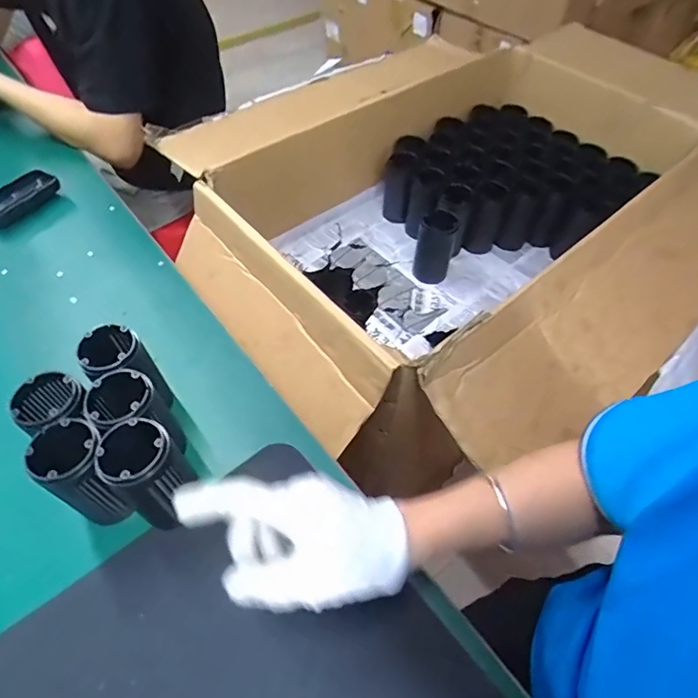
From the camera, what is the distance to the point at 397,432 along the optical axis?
1.883 feet

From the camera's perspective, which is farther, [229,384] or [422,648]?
[229,384]

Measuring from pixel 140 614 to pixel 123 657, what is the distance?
29mm

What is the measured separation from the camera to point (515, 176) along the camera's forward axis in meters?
0.769

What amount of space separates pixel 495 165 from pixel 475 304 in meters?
0.232

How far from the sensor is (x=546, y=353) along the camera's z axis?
1.675ft

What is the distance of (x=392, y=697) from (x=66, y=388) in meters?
0.354

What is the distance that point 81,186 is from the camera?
72.7 centimetres

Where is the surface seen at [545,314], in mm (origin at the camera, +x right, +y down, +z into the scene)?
(211, -37, 519)

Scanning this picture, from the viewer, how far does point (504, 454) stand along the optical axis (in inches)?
18.71

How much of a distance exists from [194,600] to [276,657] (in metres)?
0.080

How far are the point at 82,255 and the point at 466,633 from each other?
623mm

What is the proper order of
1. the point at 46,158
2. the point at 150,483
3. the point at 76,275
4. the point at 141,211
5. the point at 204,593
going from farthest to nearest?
the point at 141,211, the point at 46,158, the point at 76,275, the point at 204,593, the point at 150,483

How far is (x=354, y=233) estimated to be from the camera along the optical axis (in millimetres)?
820

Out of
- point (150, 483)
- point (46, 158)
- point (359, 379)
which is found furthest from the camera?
point (46, 158)

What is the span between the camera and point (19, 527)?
1.583ft

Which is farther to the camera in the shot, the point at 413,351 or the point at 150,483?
the point at 413,351

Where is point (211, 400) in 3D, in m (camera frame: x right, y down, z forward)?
(-0.144, 0.054, 0.505)

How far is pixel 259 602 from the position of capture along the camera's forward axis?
0.976 ft

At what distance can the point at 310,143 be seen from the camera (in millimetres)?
707

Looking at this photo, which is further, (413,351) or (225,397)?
(413,351)

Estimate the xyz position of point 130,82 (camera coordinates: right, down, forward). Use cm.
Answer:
(-38.4, -46.9, 84.9)

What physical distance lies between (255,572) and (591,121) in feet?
2.914
